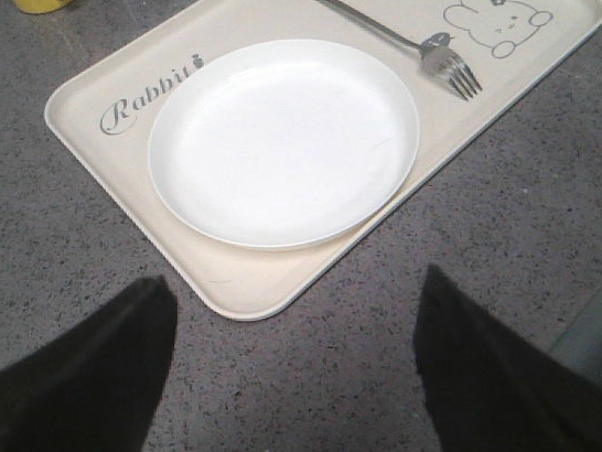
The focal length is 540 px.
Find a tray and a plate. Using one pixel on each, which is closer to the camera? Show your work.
Tray: at (511, 14), depth ≈ 43.2 cm
Plate: at (286, 141), depth ≈ 38.0 cm
Depths: 38.0 < 43.2
Closer to the camera: plate
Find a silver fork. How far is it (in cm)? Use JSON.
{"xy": [442, 63], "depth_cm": 39.1}
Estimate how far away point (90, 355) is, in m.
0.082
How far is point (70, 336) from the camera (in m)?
0.087
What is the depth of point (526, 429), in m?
0.075
